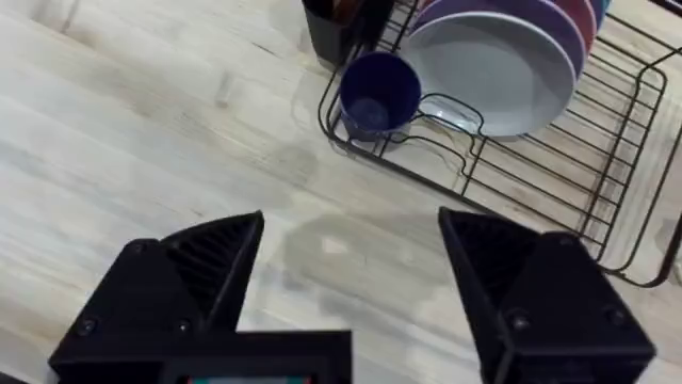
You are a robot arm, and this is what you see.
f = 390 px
How far apart are the navy cup at x=379, y=95 and the rack at x=533, y=170 in real space, point to point, in cm? My estimate is 22.2 centimeters.
If you measured from the camera, would point x=1, y=251 or point x=659, y=111 be closer? That's point x=1, y=251.
What depth does the camera see point x=483, y=127 at, in cm? The depth is 46.7 centimeters.
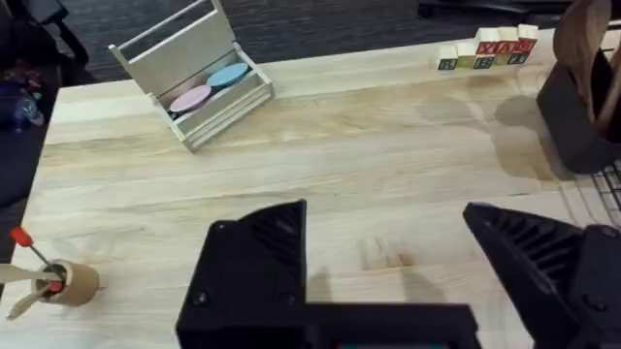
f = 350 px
How far apart are the tan pen holder at x=58, y=281 and the grey tiered tray at x=194, y=72 in real space, point to point, in cm? My estimate is 39.1 centimeters.
If you measured from the camera, would the grey tiered tray at x=194, y=72 or the tan pen holder at x=58, y=281 be closer? That's the tan pen holder.
What depth does the camera see point x=285, y=25 at, in cm? The depth is 185.5 centimeters.
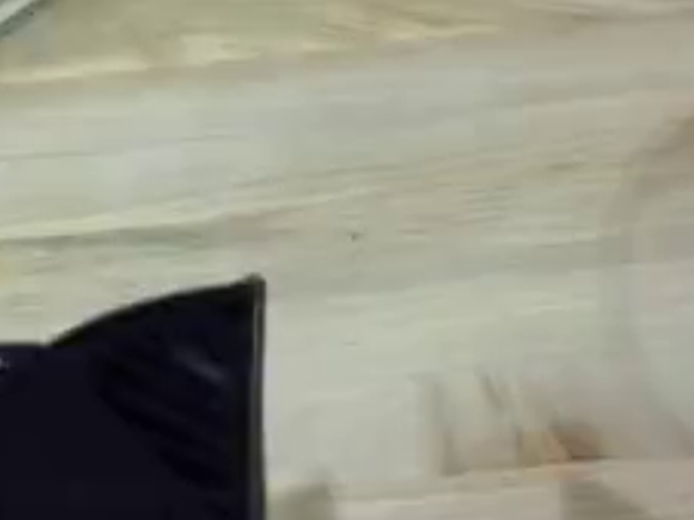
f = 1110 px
How far apart are point x=521, y=301 and point x=484, y=414 in real space, point to point, in cm? My estimate is 5.9 centimeters.
What depth does the camera see point x=521, y=301 at, in cm? The depth is 54.6 centimeters.
